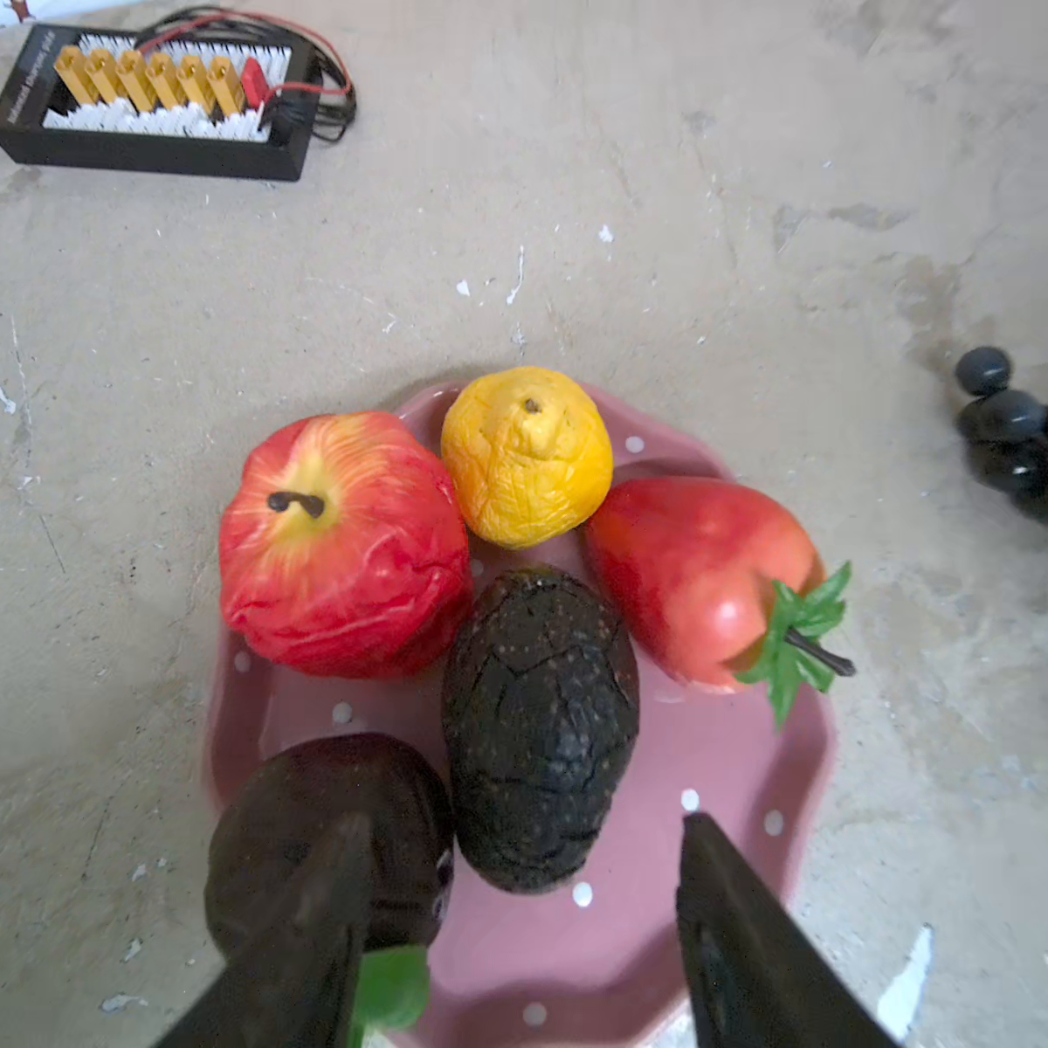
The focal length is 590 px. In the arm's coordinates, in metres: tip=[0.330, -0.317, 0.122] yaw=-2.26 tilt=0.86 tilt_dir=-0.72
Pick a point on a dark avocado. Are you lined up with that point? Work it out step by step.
Dark avocado: pixel (536, 726)
Spot straight below the gripper: (518, 826)
Error right in the image ~ 0.004 m
Error up in the image ~ 0.020 m
Image right, in the arm's axes = (cos(yaw), sin(yaw)) = (cos(-2.26), sin(-2.26)) = (-0.636, -0.772)
Image up, in the arm's axes = (-sin(yaw), cos(yaw)) = (0.772, -0.636)
Move = error right * image right + error up * image up = 0.004 * (-0.636, -0.772) + 0.020 * (0.772, -0.636) = (0.013, -0.016) m
New position = tip + move = (0.330, -0.317) + (0.013, -0.016) = (0.343, -0.333) m
Distance to move = sqrt(0.013**2 + (-0.016)**2) = 0.021 m
Lined up (within 0.02 m)? 0.021 >= 0.02, so no
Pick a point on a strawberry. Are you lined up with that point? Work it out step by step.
Strawberry: pixel (698, 582)
Spot straight below the gripper: (518, 826)
Error right in the image ~ 0.049 m
Error up in the image ~ 0.055 m
Image right, in the arm's axes = (cos(yaw), sin(yaw)) = (cos(-2.26), sin(-2.26)) = (-0.636, -0.772)
Image up, in the arm's axes = (-sin(yaw), cos(yaw)) = (0.772, -0.636)
Move = error right * image right + error up * image up = 0.049 * (-0.636, -0.772) + 0.055 * (0.772, -0.636) = (0.011, -0.073) m
New position = tip + move = (0.330, -0.317) + (0.011, -0.073) = (0.341, -0.390) m
Distance to move = sqrt(0.011**2 + (-0.073)**2) = 0.074 m
Lined up (within 0.02 m)? 0.074 >= 0.02, so no
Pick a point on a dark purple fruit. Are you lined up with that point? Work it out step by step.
Dark purple fruit: pixel (305, 781)
Spot straight below the gripper: (518, 826)
Error right in the image ~ -0.050 m
Error up in the image ~ 0.009 m
Image right, in the arm's axes = (cos(yaw), sin(yaw)) = (cos(-2.26), sin(-2.26)) = (-0.636, -0.772)
Image up, in the arm's axes = (-sin(yaw), cos(yaw)) = (0.772, -0.636)
Move = error right * image right + error up * image up = -0.050 * (-0.636, -0.772) + 0.009 * (0.772, -0.636) = (0.039, 0.033) m
New position = tip + move = (0.330, -0.317) + (0.039, 0.033) = (0.369, -0.284) m
Distance to move = sqrt(0.039**2 + 0.033**2) = 0.051 m
Lined up (within 0.02 m)? 0.051 >= 0.02, so no
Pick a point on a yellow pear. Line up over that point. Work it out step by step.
Yellow pear: pixel (529, 458)
Spot straight below the gripper: (518, 826)
Error right in the image ~ 0.004 m
Error up in the image ~ 0.090 m
Image right, in the arm's axes = (cos(yaw), sin(yaw)) = (cos(-2.26), sin(-2.26)) = (-0.636, -0.772)
Image up, in the arm's axes = (-sin(yaw), cos(yaw)) = (0.772, -0.636)
Move = error right * image right + error up * image up = 0.004 * (-0.636, -0.772) + 0.090 * (0.772, -0.636) = (0.067, -0.060) m
New position = tip + move = (0.330, -0.317) + (0.067, -0.060) = (0.397, -0.377) m
Distance to move = sqrt(0.067**2 + (-0.060)**2) = 0.090 m
Lined up before moving (within 0.02 m)? 0.090 >= 0.02, so no
